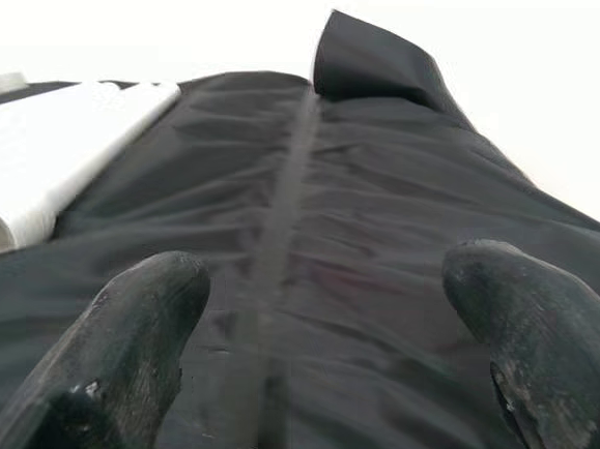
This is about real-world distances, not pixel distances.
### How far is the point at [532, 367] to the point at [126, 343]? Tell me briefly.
It comes to 66 millimeters.

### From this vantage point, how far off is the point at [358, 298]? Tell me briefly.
141 millimeters or so.

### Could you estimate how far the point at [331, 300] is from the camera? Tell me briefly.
141 millimeters from the camera.

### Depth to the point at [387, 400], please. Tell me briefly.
I'd estimate 114 millimeters.

